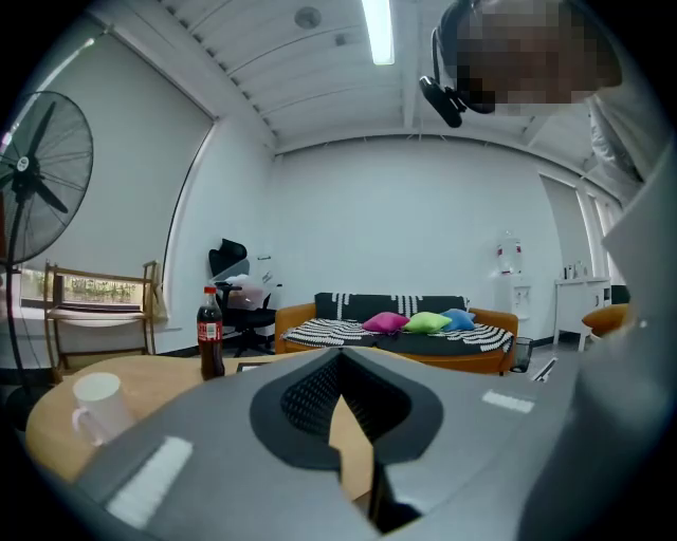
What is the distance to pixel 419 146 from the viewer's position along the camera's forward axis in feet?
5.569

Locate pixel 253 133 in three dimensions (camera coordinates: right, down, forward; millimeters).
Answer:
(-1199, -1868, 1614)

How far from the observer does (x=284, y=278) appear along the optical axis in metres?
1.887

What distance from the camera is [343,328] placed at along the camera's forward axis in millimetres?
1226

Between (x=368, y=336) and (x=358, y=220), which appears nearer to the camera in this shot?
(x=368, y=336)

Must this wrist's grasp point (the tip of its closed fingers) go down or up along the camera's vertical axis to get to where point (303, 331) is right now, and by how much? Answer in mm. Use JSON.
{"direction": "down", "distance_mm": 400}

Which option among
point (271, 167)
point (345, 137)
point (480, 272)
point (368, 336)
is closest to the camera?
point (368, 336)

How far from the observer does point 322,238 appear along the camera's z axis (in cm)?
183.4

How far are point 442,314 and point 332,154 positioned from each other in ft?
7.757

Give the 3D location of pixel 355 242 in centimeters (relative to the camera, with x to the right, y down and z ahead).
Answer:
(16.2, -30.5, 173.7)

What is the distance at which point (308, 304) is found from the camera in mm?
1551

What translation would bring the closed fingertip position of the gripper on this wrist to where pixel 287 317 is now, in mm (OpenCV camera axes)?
(-409, 300, 1013)

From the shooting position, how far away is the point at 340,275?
1.733 meters

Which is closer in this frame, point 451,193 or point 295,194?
point 451,193

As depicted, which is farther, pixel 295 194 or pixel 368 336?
pixel 295 194

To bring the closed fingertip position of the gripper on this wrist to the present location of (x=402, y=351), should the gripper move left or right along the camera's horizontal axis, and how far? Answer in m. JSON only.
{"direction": "right", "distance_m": 0.354}

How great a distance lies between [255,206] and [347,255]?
4.508ft

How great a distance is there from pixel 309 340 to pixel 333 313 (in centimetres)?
59.5

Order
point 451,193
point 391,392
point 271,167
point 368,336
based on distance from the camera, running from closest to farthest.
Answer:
point 391,392 → point 368,336 → point 451,193 → point 271,167

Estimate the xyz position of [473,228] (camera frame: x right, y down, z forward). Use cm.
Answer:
(146.6, -46.0, 144.6)

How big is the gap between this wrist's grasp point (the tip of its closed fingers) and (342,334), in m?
1.045

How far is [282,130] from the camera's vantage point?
183.6cm

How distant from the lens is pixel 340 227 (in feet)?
5.901

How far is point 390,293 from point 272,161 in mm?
2564

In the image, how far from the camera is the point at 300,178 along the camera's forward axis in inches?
79.85

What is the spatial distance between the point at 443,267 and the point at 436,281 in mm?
167

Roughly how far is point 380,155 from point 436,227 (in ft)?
3.914
